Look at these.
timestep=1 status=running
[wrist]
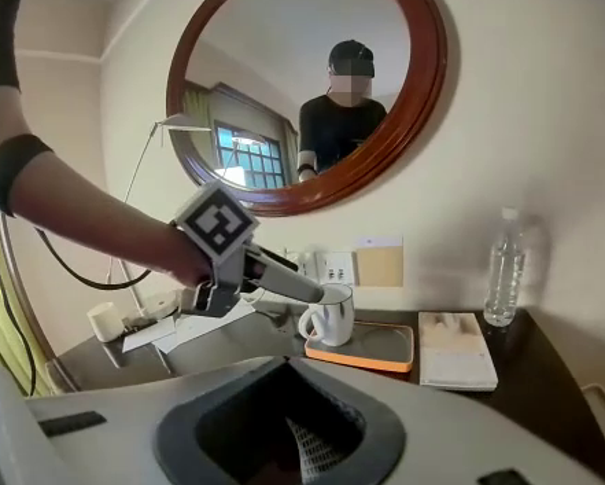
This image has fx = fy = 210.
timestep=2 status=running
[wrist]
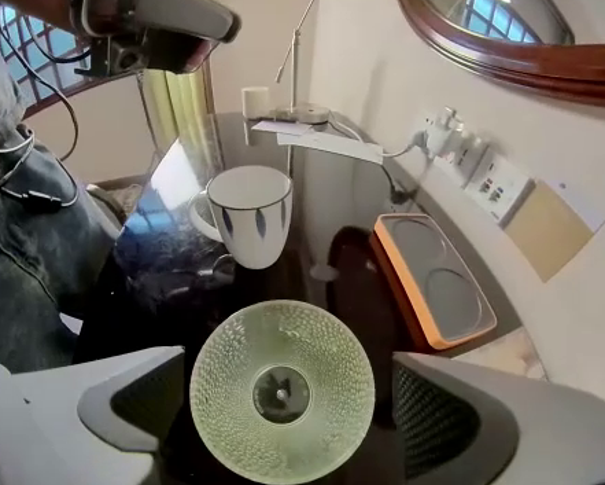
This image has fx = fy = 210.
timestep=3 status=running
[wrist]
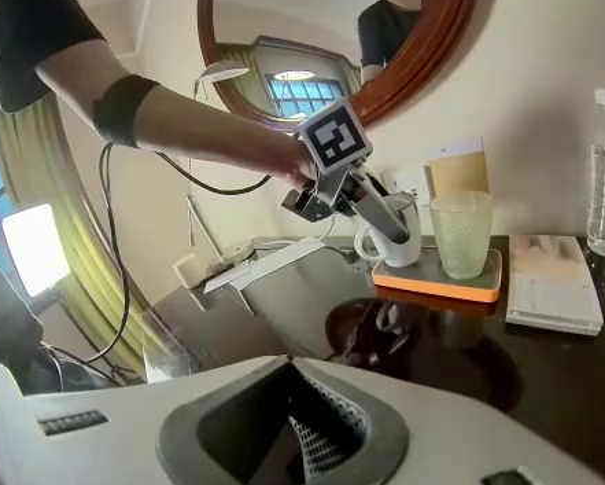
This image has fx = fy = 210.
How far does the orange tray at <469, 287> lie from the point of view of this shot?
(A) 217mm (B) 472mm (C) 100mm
(A)
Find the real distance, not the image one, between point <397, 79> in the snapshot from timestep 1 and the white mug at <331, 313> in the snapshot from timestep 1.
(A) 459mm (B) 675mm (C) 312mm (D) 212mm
(A)
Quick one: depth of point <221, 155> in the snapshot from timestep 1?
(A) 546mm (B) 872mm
(A)
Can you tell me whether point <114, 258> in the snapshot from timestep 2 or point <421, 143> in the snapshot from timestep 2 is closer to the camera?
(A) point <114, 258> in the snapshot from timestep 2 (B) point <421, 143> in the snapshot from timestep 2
(A)
